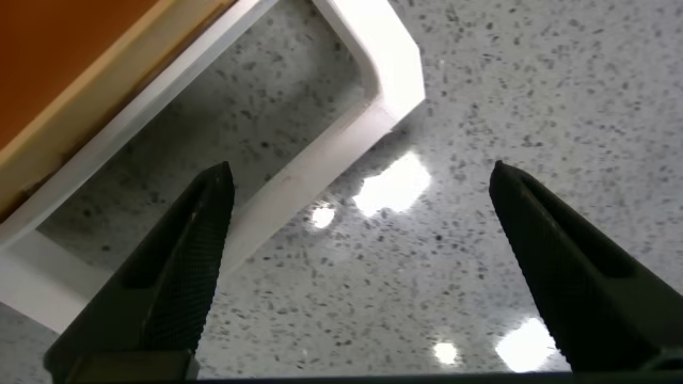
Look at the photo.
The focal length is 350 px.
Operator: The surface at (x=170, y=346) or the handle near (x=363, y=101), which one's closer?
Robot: surface at (x=170, y=346)
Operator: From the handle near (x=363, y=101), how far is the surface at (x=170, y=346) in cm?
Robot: 8.5
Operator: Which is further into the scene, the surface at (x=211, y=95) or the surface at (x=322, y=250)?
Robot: surface at (x=322, y=250)
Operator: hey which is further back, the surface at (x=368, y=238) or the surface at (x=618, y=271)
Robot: surface at (x=368, y=238)
